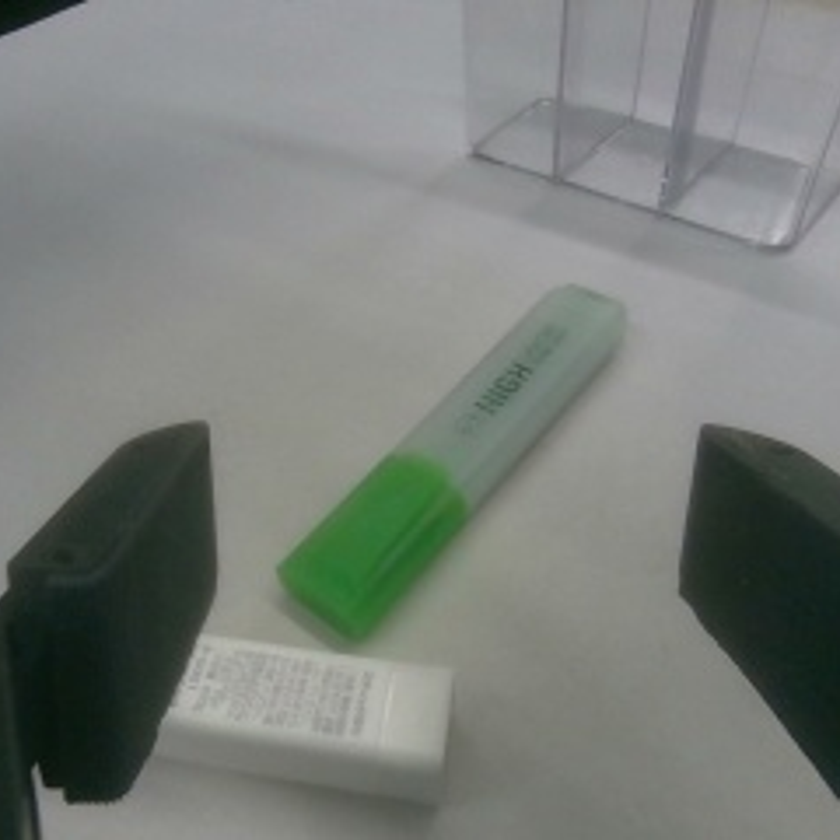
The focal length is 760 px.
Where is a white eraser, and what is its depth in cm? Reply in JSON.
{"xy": [316, 712], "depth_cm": 13.3}
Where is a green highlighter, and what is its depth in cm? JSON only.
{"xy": [463, 460], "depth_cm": 17.9}
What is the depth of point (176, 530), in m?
0.083
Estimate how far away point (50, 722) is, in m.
0.067
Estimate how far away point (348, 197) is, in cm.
28.9
